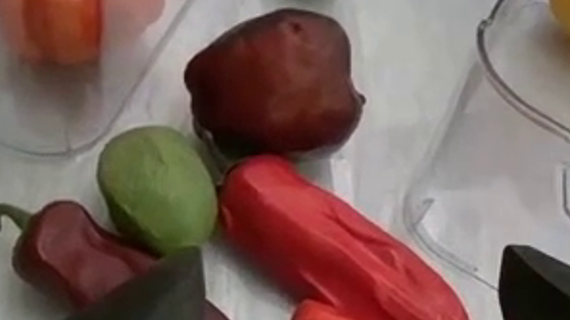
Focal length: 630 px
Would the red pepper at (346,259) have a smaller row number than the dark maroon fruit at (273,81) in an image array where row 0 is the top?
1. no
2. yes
1
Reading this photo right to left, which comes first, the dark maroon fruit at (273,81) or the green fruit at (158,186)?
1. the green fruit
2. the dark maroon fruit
2
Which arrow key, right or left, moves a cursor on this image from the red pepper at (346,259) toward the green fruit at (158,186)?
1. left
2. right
1
